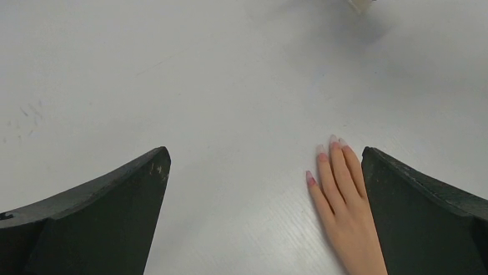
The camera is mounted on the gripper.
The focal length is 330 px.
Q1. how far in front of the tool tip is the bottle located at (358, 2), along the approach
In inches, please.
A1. Roughly 15.2 inches ahead of the tips.

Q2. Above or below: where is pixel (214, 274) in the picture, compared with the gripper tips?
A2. Pixel (214, 274) appears below the gripper tips in the picture.

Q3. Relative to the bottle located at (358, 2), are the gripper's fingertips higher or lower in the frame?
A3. The gripper's fingertips are lower in the frame.

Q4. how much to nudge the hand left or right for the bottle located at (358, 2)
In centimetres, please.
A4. About 14.3 centimetres right, I think.

